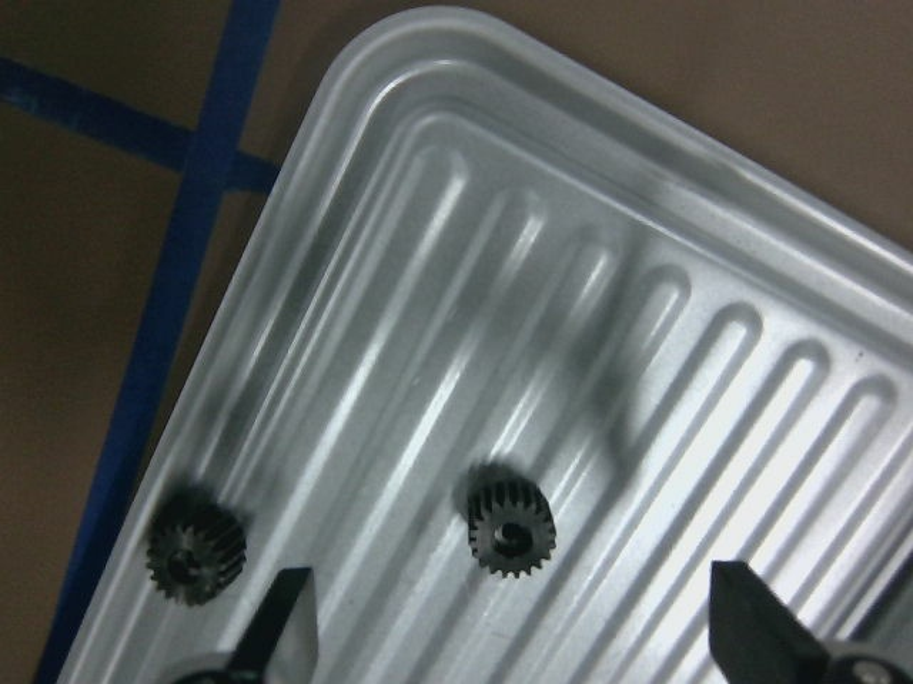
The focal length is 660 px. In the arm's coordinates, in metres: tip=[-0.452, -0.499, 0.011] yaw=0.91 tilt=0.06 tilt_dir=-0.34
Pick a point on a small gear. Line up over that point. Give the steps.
Small gear: pixel (511, 526)
Going straight down, the gripper lands at: (507, 577)
Offset right in the image ≈ 0.001 m
Offset up in the image ≈ 0.011 m
Image right, in the arm's axes = (cos(yaw), sin(yaw)) = (cos(0.91), sin(0.91)) = (0.614, 0.790)
Image up, in the arm's axes = (-sin(yaw), cos(yaw)) = (-0.790, 0.614)
Move = offset right · image right + offset up · image up = 0.001 · (0.614, 0.790) + 0.011 · (-0.790, 0.614) = (-0.008, 0.008) m
New position = tip + move = (-0.452, -0.499) + (-0.008, 0.008) = (-0.460, -0.491) m
Distance to move = √((-0.008)² + 0.008²) = 0.011 m
Lined up before the move (within 0.02 m)? 0.011 < 0.02, so yes
